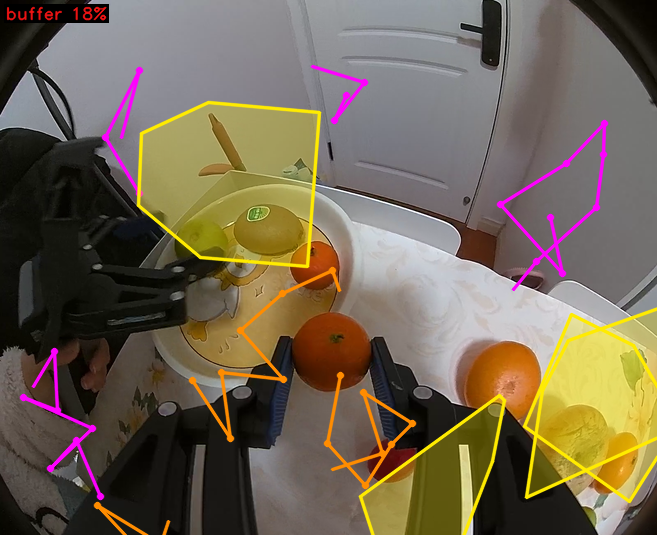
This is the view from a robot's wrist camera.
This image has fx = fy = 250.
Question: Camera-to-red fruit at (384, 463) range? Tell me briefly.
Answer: Roughly 0.114 m from the viewpoint.

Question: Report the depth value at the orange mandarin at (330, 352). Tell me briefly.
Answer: About 0.097 m from the camera.

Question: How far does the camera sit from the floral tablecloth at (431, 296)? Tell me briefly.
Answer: Depth: 0.194 m.

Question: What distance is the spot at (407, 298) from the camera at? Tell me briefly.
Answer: 0.197 m from the camera.

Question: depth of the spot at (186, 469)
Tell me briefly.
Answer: Close to 0.045 m.

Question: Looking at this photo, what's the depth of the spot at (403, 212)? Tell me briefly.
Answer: Its depth is about 0.205 m.

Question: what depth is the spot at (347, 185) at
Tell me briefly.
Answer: I'd estimate 1.386 m.

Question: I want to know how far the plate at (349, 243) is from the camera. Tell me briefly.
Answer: Its depth is about 0.199 m.

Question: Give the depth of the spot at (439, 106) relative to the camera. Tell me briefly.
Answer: It's roughly 0.768 m from the lens.

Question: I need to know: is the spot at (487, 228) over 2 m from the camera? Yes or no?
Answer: no

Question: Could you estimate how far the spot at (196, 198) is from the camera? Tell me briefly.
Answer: 0.725 m.

